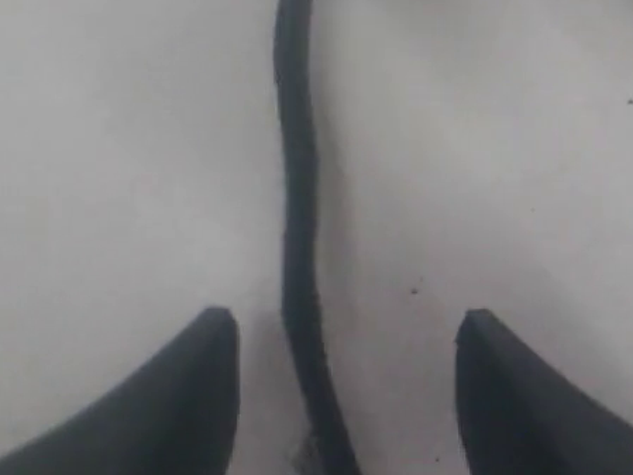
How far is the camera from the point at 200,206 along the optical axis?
15.3 cm

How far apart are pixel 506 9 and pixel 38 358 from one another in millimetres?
127

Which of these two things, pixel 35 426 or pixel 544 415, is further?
pixel 35 426

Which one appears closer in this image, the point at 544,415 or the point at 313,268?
the point at 544,415

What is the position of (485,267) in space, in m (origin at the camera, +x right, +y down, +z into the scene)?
(0.036, 0.006, 0.147)

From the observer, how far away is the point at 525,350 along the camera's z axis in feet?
0.329

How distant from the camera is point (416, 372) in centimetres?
14.6

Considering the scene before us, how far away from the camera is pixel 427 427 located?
145 mm

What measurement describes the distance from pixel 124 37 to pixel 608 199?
11.3cm

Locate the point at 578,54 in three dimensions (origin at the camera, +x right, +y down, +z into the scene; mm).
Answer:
(58, -41, 150)

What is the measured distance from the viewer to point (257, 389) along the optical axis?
0.149m

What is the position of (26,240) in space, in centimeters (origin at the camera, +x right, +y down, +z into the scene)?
(-6.3, 0.0, 15.6)

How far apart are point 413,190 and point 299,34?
4.4cm

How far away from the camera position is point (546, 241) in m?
0.147

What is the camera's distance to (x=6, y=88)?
0.160 m

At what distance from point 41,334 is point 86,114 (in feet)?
0.159

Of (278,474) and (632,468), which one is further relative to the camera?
(278,474)

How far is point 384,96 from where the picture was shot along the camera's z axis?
15.2cm

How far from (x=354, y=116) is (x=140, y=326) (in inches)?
2.54

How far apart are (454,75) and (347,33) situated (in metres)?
0.026

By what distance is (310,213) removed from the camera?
15.1cm
